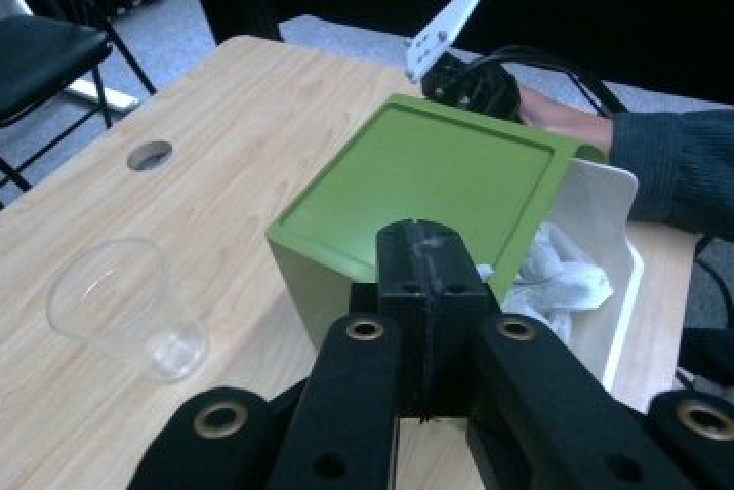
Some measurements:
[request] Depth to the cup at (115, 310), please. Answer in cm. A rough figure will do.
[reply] 29 centimeters.
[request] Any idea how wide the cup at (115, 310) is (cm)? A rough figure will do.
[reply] 7 centimeters.
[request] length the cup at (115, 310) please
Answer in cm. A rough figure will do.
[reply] 10 centimeters.
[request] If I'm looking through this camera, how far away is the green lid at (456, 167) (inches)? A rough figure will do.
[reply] 10 inches.
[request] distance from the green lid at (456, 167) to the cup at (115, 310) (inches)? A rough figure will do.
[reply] 9 inches.
